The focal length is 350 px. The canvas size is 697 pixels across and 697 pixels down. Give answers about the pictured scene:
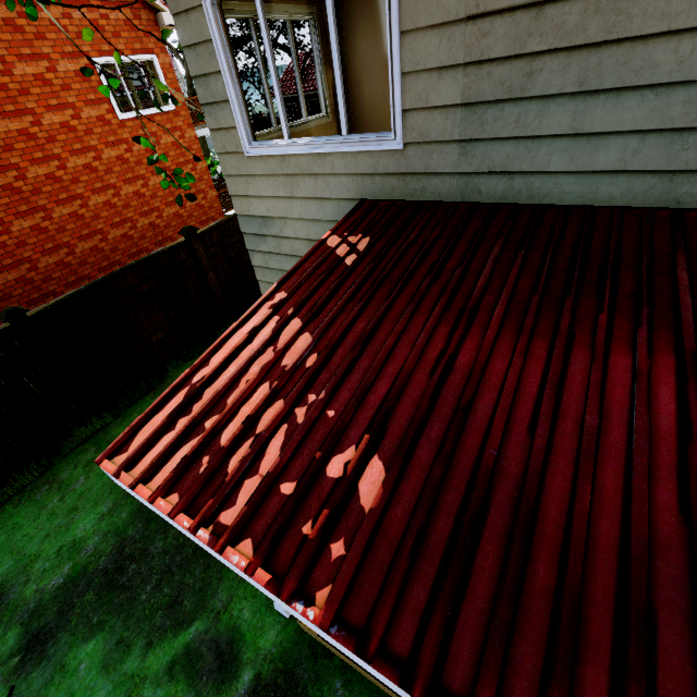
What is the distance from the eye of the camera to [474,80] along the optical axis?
8.66 feet

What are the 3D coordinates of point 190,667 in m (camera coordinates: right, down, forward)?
(-1.68, 3.38, 3.70)

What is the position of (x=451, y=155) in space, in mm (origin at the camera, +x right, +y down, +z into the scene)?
(892, -1675, 3020)

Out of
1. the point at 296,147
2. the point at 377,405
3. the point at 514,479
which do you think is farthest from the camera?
the point at 296,147

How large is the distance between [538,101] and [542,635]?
10.3ft

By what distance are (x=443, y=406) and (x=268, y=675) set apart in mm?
3770

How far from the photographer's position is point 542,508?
137 centimetres

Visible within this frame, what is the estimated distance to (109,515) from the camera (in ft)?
17.1

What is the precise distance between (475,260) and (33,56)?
40.0 feet

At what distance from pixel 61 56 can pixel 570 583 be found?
1382 centimetres

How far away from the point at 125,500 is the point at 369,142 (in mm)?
6008

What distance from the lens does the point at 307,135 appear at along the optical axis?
216 inches

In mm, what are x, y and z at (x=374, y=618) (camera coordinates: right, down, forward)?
(89, 939, 1214)

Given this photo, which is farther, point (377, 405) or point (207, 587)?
point (207, 587)

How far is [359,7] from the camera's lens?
17.0 ft

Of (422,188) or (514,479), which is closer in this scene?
(514,479)

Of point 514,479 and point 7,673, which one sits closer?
point 514,479

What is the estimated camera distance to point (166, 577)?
443 centimetres

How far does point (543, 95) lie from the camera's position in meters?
2.50

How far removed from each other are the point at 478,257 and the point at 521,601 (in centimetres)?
213

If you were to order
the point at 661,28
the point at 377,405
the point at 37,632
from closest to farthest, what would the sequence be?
the point at 377,405 < the point at 661,28 < the point at 37,632

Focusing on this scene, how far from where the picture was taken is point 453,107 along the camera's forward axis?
9.23ft

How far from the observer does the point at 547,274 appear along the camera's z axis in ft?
7.50
